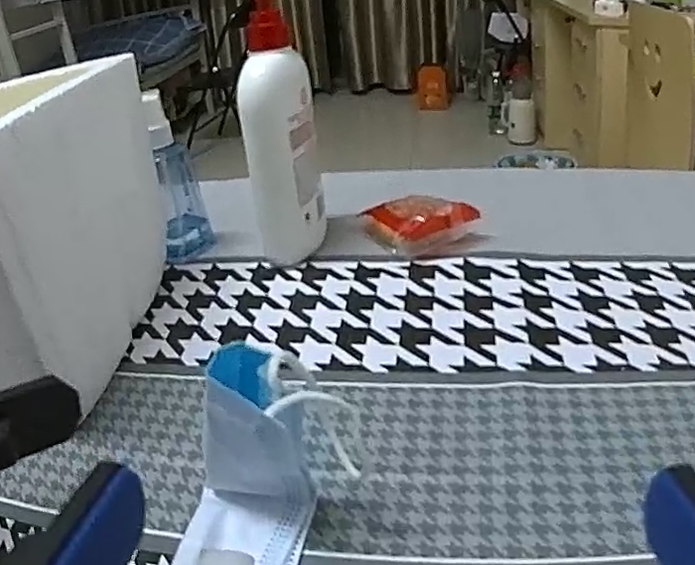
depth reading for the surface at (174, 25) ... 3.3 m
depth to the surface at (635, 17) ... 1.1 m
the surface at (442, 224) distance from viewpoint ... 0.4 m
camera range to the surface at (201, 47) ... 3.5 m
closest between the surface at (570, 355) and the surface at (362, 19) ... the surface at (570, 355)
